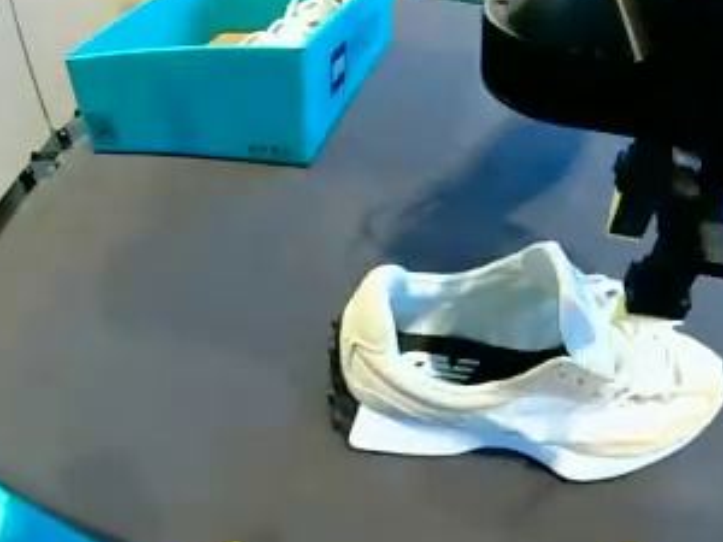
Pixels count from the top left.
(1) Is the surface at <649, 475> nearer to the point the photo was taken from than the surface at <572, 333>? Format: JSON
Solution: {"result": false}
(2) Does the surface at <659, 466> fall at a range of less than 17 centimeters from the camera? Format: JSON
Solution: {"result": false}
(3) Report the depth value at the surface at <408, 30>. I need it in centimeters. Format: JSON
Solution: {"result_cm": 82.0}
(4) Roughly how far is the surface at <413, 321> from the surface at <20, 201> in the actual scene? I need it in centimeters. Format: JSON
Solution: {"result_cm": 218.2}
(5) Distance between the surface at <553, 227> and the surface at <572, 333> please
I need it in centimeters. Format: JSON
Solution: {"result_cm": 24.9}
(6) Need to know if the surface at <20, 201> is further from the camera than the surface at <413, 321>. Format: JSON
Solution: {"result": true}
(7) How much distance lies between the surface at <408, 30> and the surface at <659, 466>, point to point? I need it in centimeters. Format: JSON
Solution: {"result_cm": 77.6}
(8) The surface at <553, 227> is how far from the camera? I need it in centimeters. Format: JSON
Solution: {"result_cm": 47.9}
